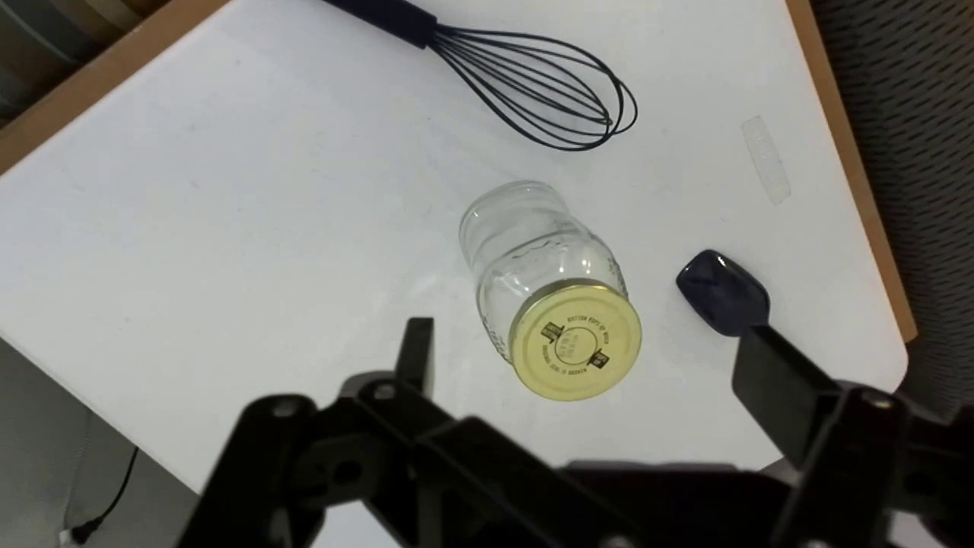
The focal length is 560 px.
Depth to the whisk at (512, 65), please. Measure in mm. Roughly 385 millimetres.
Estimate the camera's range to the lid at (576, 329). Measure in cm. Close to 27.4 centimetres.
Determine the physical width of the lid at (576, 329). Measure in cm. 6.6 centimetres wide.
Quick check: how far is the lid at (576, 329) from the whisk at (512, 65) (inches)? 8.1 inches
